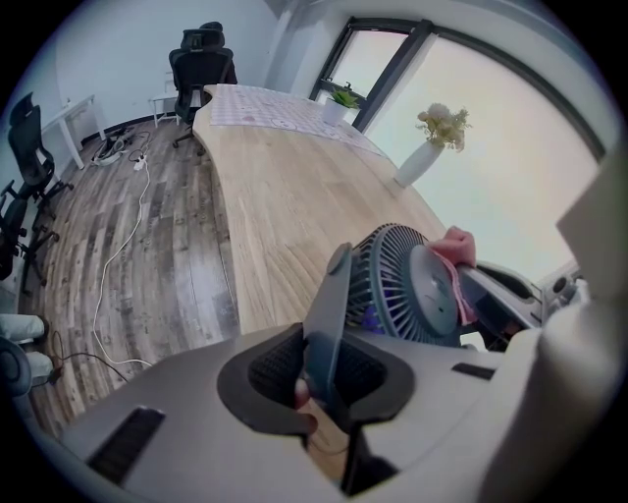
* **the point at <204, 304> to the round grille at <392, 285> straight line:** 933 millimetres
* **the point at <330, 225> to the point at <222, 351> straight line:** 195 millimetres
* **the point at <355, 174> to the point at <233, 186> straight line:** 290 millimetres
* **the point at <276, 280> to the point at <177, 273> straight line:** 955 millimetres
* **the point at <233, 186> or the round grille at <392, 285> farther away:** The point at <233, 186>
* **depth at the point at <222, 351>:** 63 millimetres
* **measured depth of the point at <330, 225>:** 218 millimetres
